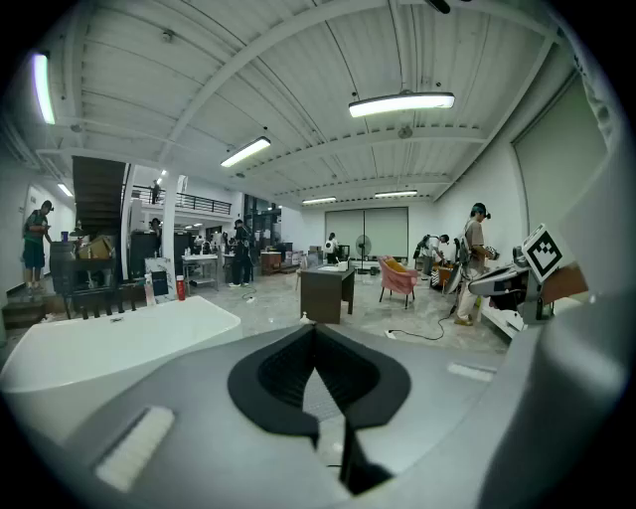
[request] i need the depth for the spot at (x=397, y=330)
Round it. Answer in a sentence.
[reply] The distance between the lens and the spot at (x=397, y=330) is 1.59 meters.
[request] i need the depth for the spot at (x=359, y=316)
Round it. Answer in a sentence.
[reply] The distance between the lens and the spot at (x=359, y=316) is 2.07 meters.
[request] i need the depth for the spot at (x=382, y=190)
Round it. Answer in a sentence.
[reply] The distance between the lens and the spot at (x=382, y=190) is 4.43 meters.
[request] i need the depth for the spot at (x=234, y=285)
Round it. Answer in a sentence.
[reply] The distance between the lens and the spot at (x=234, y=285) is 3.43 meters.
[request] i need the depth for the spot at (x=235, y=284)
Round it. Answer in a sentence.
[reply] The distance between the lens and the spot at (x=235, y=284) is 3.48 meters.
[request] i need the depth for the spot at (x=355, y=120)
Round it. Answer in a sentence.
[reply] The distance between the lens and the spot at (x=355, y=120) is 1.78 meters.
